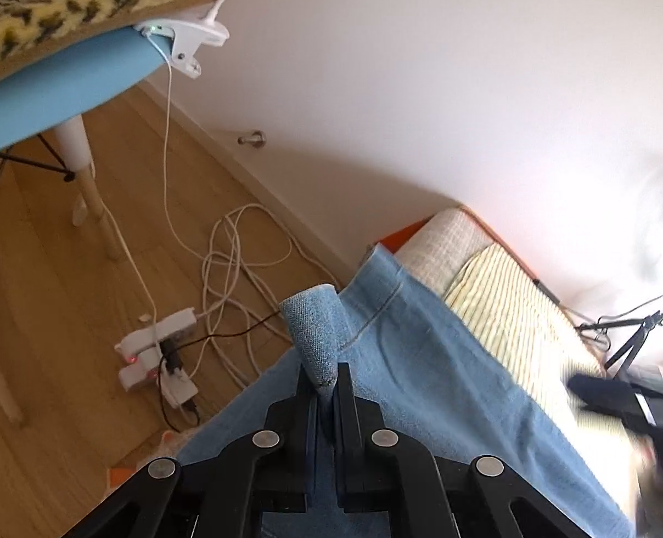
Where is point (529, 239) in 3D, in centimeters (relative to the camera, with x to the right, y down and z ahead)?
(37.2, -5.8, 55.9)

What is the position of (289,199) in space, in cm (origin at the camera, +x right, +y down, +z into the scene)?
(-10.0, -16.6, 79.7)

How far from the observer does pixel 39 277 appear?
15.66 inches

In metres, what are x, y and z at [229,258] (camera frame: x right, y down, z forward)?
(-0.200, -0.023, 0.644)

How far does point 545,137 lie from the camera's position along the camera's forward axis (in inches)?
18.64

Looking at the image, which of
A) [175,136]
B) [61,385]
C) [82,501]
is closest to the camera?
[82,501]

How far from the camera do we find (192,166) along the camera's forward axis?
0.767 m

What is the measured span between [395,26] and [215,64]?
48.8 cm

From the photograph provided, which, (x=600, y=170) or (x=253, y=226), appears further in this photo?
(x=253, y=226)

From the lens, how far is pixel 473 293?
0.334 meters

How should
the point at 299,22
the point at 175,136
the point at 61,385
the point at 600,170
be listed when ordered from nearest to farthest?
1. the point at 61,385
2. the point at 600,170
3. the point at 299,22
4. the point at 175,136

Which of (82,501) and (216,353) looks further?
(216,353)

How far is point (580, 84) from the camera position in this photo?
39.9 cm

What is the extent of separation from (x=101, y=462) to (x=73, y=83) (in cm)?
42.0

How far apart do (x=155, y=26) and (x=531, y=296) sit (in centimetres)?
57.5

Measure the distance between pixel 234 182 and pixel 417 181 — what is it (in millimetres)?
451

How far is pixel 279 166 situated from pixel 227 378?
504 millimetres

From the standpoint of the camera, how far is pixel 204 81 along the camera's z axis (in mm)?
778

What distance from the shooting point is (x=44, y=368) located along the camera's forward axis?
0.332m

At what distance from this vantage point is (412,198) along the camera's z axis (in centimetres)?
64.9

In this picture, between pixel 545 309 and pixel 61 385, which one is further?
pixel 545 309

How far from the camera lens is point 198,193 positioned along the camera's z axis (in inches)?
28.31

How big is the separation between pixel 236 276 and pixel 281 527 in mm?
549
